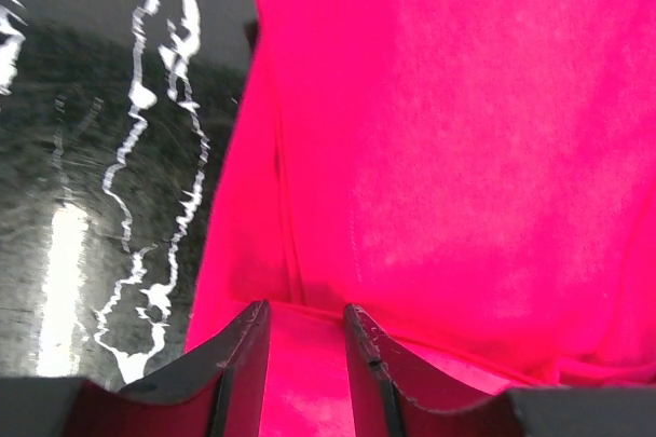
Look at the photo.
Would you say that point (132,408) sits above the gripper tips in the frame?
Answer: no
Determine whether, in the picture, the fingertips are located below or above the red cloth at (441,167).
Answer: below
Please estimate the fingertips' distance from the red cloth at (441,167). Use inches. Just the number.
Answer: 3.0
